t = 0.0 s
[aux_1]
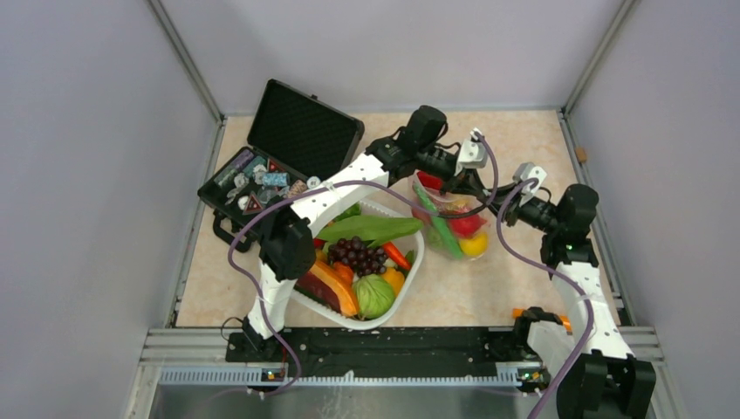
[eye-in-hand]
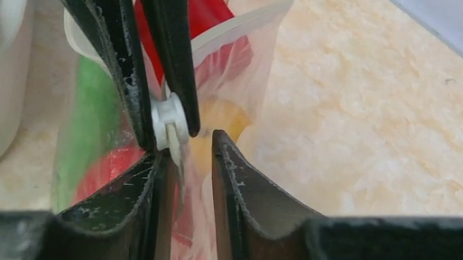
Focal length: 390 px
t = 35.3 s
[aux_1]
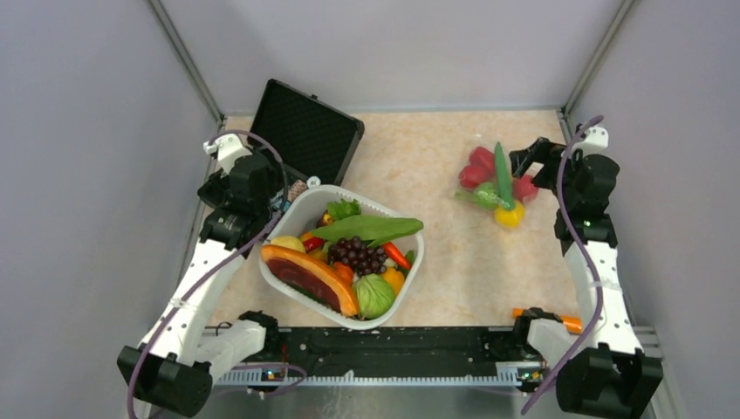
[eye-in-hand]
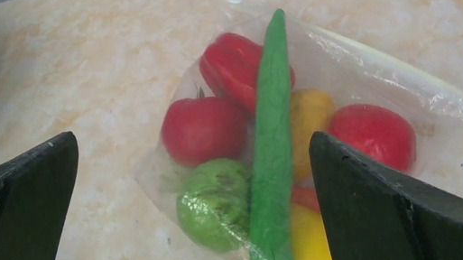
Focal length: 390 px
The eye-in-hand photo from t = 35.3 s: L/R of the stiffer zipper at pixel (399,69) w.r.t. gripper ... Right
